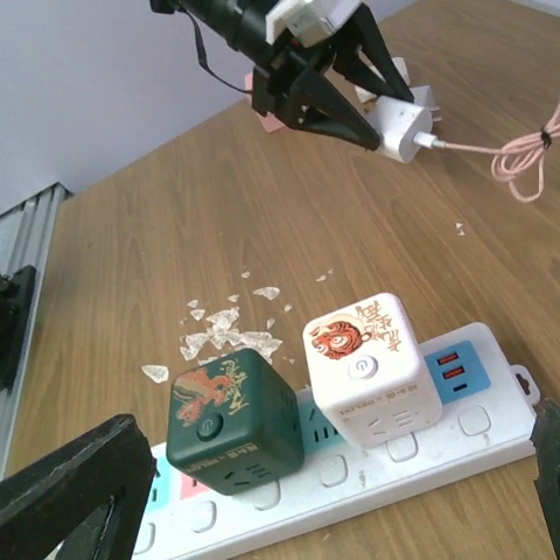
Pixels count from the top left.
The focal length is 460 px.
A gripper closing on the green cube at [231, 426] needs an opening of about 7.7 cm.
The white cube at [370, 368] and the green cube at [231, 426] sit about 7.6 cm from each other.
